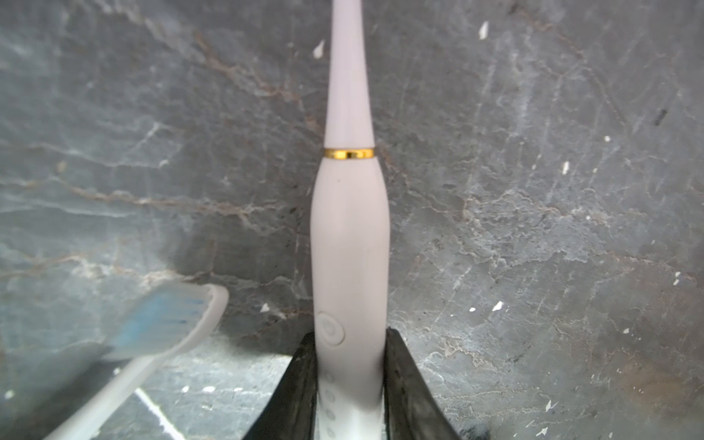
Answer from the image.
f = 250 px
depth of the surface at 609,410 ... 19.9cm
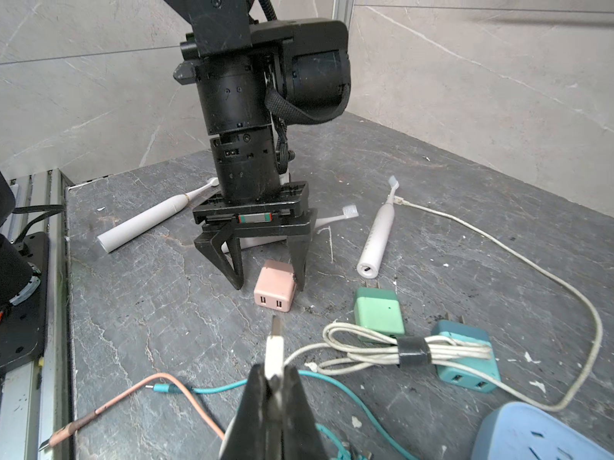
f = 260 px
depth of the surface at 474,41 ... 52.3cm
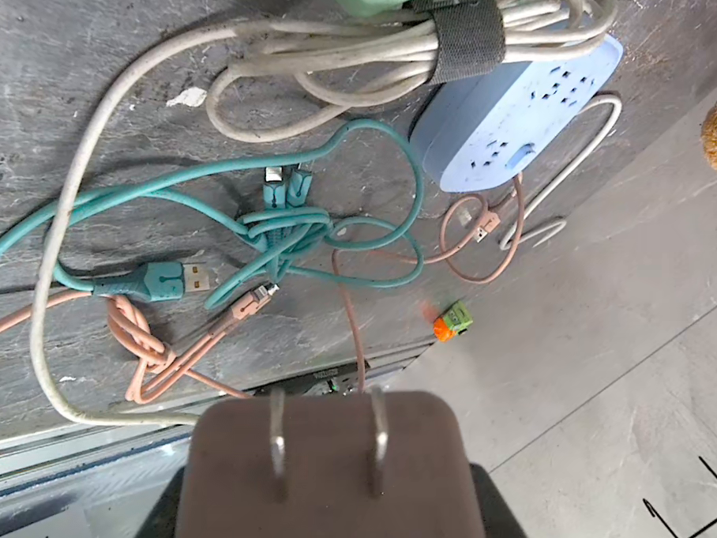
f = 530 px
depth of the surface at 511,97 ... 22.7cm
